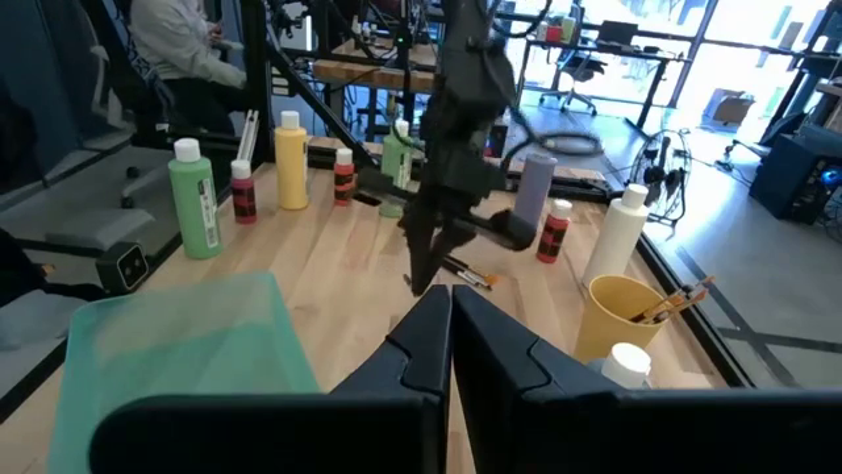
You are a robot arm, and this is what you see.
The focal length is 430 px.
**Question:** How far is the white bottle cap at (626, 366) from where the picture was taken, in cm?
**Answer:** 36.8 centimeters

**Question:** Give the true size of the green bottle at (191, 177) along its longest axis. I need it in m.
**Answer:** 0.164 meters

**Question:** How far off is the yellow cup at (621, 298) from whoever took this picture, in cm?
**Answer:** 47.7 centimeters

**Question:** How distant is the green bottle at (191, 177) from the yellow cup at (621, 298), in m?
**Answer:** 0.535 meters

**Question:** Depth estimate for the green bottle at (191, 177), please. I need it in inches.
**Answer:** 21.1 inches

